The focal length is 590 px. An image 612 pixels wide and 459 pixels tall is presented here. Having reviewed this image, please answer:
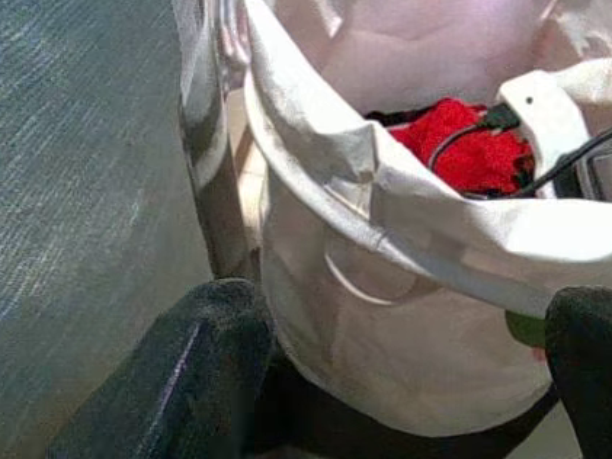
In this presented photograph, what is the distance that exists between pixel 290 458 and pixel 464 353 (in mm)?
491

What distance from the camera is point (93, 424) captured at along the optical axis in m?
0.064

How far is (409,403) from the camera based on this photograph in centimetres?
51.3

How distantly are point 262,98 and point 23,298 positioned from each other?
28.0cm

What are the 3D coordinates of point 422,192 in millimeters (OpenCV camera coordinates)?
(61, -19, 308)

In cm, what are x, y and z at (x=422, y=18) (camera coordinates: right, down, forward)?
(11.1, -20.0, 56.0)

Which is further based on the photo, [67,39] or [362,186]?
[362,186]

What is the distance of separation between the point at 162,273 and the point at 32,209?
0.077 m

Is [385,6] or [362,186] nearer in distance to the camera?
[362,186]

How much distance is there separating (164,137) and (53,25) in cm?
7.0

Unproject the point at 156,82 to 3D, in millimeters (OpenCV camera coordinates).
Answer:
(-48, -47, 194)

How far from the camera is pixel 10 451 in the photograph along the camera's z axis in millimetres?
136

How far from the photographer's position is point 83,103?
15.4cm

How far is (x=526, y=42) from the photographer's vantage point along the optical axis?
0.546 meters

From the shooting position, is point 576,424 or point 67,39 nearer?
point 576,424

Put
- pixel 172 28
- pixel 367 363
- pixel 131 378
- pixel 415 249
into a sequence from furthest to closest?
pixel 367 363 > pixel 415 249 > pixel 172 28 > pixel 131 378

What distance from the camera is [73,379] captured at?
6.23 inches

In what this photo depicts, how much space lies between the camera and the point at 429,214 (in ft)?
1.021

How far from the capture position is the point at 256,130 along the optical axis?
1.324 feet

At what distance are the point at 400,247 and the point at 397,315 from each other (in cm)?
8.3

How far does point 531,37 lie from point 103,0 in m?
0.480

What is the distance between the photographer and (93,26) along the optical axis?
0.155m

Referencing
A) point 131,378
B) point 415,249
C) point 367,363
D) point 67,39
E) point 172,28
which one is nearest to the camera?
point 131,378
